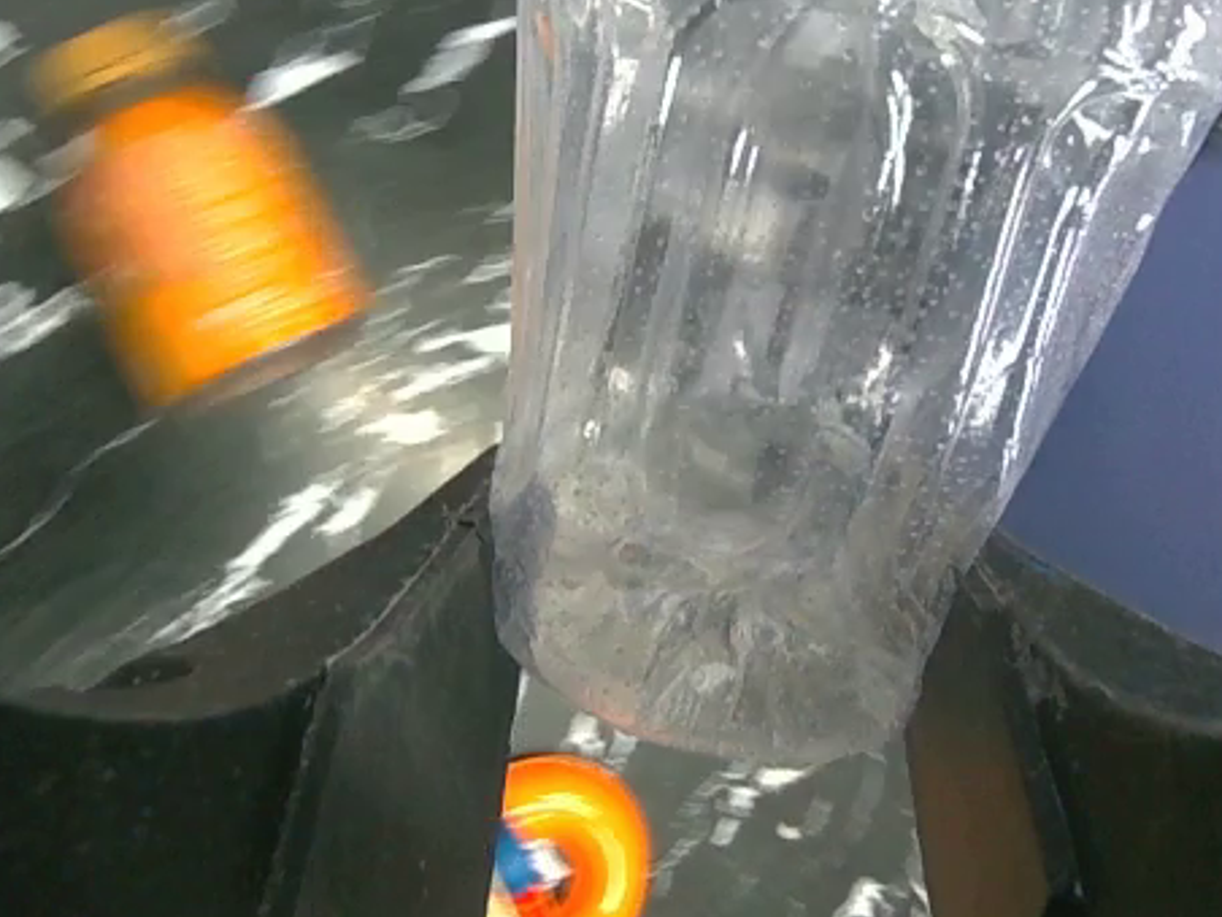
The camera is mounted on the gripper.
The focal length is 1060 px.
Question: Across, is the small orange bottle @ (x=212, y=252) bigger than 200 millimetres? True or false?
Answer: False

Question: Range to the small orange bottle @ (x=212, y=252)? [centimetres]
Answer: 33.0 centimetres

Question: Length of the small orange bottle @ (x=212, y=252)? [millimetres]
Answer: 132 millimetres

